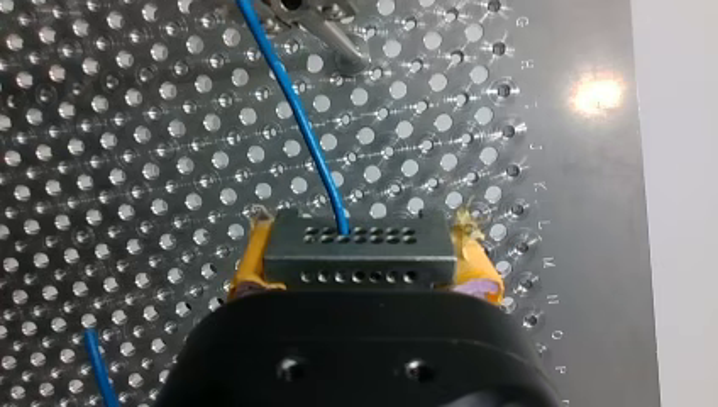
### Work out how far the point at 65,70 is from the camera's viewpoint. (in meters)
0.277

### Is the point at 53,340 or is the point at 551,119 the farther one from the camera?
point at 53,340

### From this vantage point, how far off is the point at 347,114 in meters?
0.264

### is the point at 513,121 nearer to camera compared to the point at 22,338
yes

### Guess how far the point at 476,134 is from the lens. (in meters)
0.257

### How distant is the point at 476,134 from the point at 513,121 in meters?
0.019

